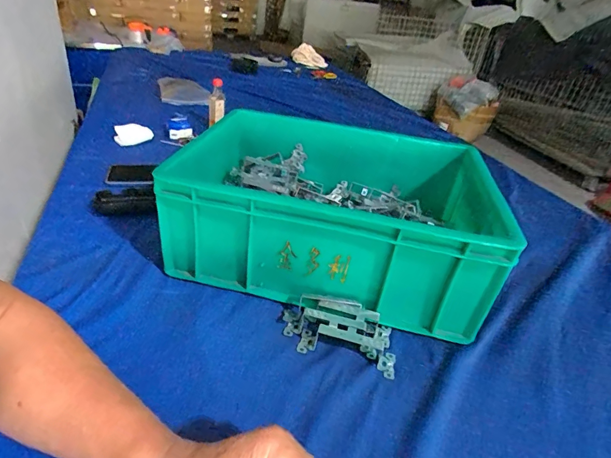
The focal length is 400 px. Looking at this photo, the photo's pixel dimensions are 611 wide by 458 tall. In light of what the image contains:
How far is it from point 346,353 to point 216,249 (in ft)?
0.634

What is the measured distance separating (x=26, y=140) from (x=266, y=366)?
127.2cm

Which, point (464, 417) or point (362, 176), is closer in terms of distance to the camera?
point (464, 417)

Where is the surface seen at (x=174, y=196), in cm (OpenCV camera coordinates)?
(-14.7, -3.6, 43.8)

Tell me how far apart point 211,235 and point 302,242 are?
11.1 centimetres

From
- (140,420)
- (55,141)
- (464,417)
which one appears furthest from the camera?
(55,141)

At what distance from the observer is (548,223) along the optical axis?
737 mm

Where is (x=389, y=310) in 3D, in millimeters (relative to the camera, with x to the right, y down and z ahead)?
(99, 96, 474)

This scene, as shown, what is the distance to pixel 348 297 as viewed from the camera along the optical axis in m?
0.478

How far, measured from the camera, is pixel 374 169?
2.187ft

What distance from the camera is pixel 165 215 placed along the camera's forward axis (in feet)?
1.530

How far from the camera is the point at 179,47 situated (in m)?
1.680

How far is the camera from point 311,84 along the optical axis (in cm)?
153.7

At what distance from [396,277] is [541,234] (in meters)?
0.404

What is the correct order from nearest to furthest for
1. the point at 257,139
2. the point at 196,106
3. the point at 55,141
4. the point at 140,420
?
1. the point at 140,420
2. the point at 257,139
3. the point at 196,106
4. the point at 55,141

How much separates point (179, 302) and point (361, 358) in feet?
0.752

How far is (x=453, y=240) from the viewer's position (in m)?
0.403

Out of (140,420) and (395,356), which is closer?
(140,420)

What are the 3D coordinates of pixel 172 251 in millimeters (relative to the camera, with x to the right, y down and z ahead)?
(-169, 28, 494)

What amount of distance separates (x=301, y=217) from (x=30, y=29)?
1322mm

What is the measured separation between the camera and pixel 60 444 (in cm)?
28.8

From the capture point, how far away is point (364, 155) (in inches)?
26.07

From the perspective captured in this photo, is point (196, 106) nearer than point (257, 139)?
No
